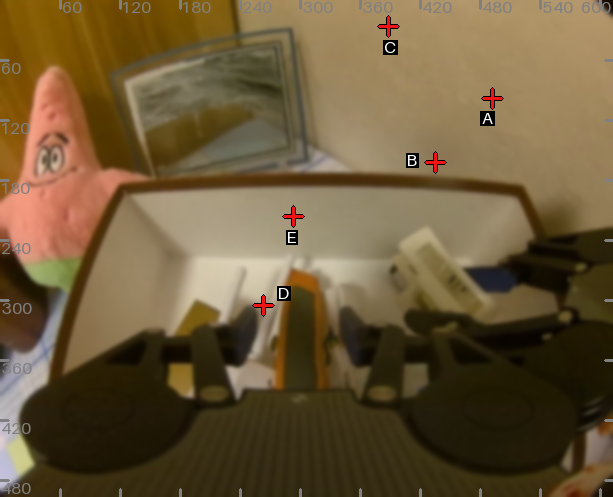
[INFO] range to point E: 22.8 cm.
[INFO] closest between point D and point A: Point A.
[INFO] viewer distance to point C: 19.5 cm.
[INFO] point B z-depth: 26.2 cm.
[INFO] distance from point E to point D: 9.0 cm.
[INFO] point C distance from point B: 14.5 cm.
